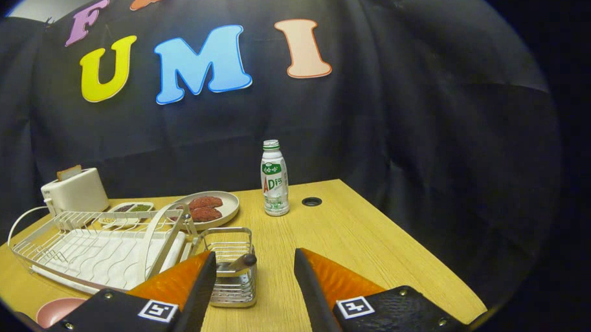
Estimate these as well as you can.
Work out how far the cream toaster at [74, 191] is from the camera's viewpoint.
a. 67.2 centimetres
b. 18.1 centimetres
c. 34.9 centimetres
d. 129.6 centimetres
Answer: c.
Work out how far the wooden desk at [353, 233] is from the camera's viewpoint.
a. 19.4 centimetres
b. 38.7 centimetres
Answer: b.
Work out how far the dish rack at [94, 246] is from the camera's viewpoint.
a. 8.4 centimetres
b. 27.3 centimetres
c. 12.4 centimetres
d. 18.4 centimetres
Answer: b.
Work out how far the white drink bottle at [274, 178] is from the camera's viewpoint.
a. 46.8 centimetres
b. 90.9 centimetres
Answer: a.
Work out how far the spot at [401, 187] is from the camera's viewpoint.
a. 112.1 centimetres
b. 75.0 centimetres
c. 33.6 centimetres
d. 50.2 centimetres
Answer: b.
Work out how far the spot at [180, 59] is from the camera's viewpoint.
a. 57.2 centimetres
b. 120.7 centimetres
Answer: a.
